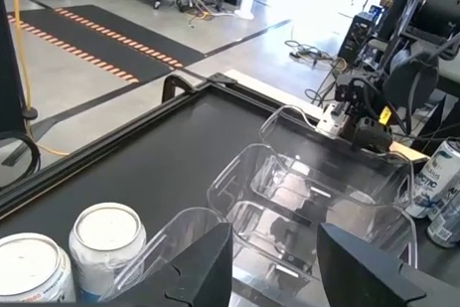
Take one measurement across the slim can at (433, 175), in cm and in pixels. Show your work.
Real size ~ 5.5 cm
Endpoints: (423, 167), (448, 187)
Size in the image = sqrt((448 - 423)**2 + (187 - 167)**2) = 32 px
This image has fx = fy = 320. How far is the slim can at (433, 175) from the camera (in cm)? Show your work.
Depth = focal length * real size / size in the image = 320 * 5.5 / 32 = 55.0 cm
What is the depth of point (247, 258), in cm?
44.6
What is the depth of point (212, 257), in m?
0.077
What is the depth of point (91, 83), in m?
2.325
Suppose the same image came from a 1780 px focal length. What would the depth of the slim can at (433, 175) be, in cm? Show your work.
Depth = focal length * real size / size in the image = 1780 * 5.5 / 32 = 305.9 cm
